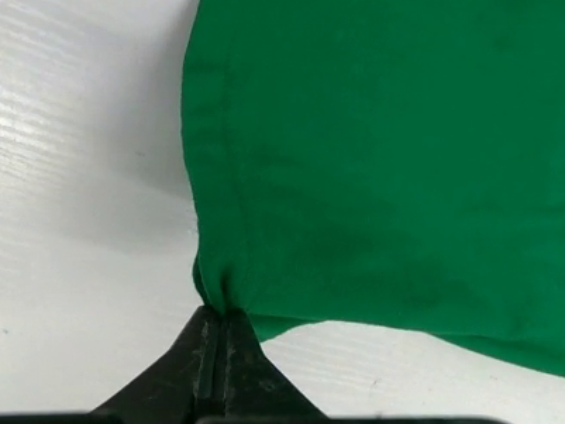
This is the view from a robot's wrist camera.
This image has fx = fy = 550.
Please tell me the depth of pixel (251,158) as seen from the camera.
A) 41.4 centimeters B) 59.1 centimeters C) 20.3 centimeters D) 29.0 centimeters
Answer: C) 20.3 centimeters
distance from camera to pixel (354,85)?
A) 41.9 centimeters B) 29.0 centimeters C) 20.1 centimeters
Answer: C) 20.1 centimeters
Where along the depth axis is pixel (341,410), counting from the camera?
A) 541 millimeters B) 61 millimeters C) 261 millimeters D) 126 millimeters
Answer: C) 261 millimeters
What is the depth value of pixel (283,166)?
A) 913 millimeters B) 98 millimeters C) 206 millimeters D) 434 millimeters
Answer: C) 206 millimeters
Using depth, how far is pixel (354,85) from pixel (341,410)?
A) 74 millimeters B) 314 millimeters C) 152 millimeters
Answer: C) 152 millimeters
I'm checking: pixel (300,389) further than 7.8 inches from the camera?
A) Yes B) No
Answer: A) Yes
